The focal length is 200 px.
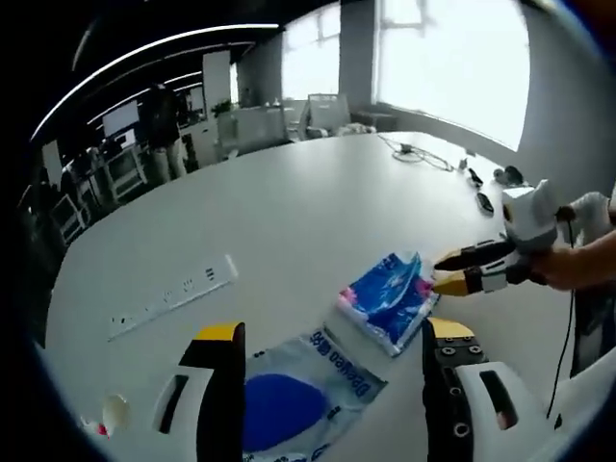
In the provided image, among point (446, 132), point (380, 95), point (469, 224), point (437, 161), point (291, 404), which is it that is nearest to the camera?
point (291, 404)

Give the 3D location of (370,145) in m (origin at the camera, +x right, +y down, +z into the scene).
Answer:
(0.189, -0.414, 0.848)

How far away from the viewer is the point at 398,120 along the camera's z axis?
187.4 centimetres

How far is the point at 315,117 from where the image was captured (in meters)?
1.593

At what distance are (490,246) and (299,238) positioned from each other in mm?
303

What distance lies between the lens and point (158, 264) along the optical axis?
0.283 metres

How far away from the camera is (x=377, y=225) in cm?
38.5

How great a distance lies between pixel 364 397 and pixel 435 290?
0.506ft

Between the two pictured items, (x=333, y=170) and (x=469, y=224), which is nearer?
(x=469, y=224)

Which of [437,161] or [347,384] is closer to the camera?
[347,384]

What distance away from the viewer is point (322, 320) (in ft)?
0.769

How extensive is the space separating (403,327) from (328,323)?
0.092m

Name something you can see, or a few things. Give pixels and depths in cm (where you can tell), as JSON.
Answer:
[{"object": "large white table", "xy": [318, 201], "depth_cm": 44.7}, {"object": "white power strip", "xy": [173, 297], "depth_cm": 23.6}, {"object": "clear pouch", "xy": [297, 394]}, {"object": "tissue pack", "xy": [390, 298], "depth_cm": 23.5}]

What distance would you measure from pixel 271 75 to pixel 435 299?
4.946 metres

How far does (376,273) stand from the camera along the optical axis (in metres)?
0.286

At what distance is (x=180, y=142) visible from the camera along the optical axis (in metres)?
1.748

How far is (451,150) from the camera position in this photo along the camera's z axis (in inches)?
39.92

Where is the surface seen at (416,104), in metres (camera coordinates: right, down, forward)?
(0.928, -1.404, 1.680)
